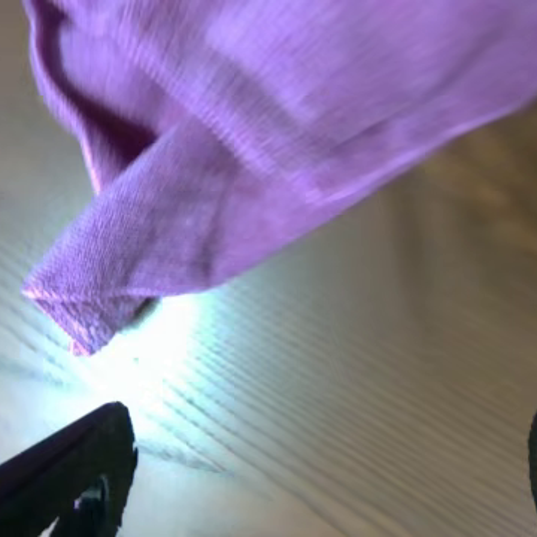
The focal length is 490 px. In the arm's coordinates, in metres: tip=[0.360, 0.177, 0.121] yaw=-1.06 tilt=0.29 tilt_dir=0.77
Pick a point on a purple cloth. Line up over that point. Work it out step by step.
Purple cloth: at (234, 170)
Going straight down, the gripper lands at: (348, 299)
Error right in the image ≈ -0.049 m
Error up in the image ≈ 0.058 m
Image right, in the arm's axes = (cos(yaw), sin(yaw)) = (cos(-1.06), sin(-1.06)) = (0.489, -0.872)
Image up, in the arm's axes = (-sin(yaw), cos(yaw)) = (0.872, 0.489)
Move = error right * image right + error up * image up = -0.049 * (0.489, -0.872) + 0.058 * (0.872, 0.489) = (0.027, 0.071) m
New position = tip + move = (0.360, 0.177) + (0.027, 0.071) = (0.387, 0.248) m
Distance to move = sqrt(0.027^2 + 0.071^2) = 0.076 m
Lined up to begin with (within 0.02 m)? 0.076 >= 0.02, so no
